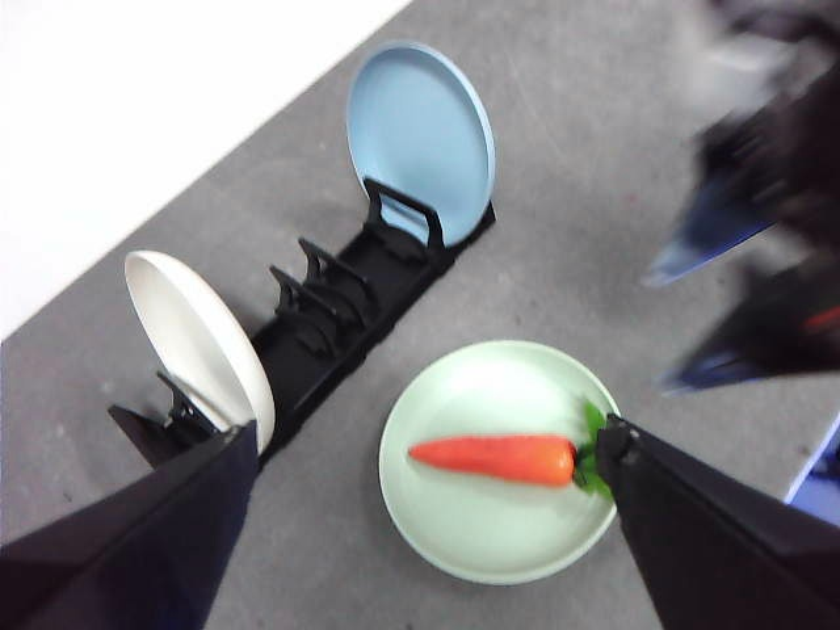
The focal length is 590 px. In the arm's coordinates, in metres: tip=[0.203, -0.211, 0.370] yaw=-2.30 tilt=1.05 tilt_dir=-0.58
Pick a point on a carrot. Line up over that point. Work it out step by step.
Carrot: at (541, 460)
Where the gripper would land: below the picture
Offset right in the picture ≈ 0.003 m
Offset up in the picture ≈ 0.135 m
Picture right, in the arm's axes = (cos(yaw), sin(yaw)) = (cos(-2.30), sin(-2.30)) = (-0.666, -0.746)
Picture up, in the arm's axes = (-sin(yaw), cos(yaw)) = (0.746, -0.666)
Move = offset right · picture right + offset up · picture up = 0.003 · (-0.666, -0.746) + 0.135 · (0.746, -0.666) = (0.099, -0.092) m
Goal = tip + move = (0.203, -0.211) + (0.099, -0.092) = (0.302, -0.303) m
Distance to move = √(0.099² + (-0.092)²) = 0.135 m
Lined up before the move (within 0.02 m)? 0.135 ≥ 0.02, so no
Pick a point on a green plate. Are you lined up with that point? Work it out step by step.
Green plate: at (488, 530)
Where the gripper would land: below the picture
Offset right in the picture ≈ -0.046 m
Offset up in the picture ≈ 0.097 m
Picture right, in the arm's axes = (cos(yaw), sin(yaw)) = (cos(-2.30), sin(-2.30)) = (-0.666, -0.746)
Picture up, in the arm's axes = (-sin(yaw), cos(yaw)) = (0.746, -0.666)
Move = offset right · picture right + offset up · picture up = -0.046 · (-0.666, -0.746) + 0.097 · (0.746, -0.666) = (0.103, -0.030) m
Goal = tip + move = (0.203, -0.211) + (0.103, -0.030) = (0.306, -0.241) m
Distance to move = √(0.103² + (-0.030)²) = 0.107 m
Lined up (within 0.02 m)? 0.107 ≥ 0.02, so no
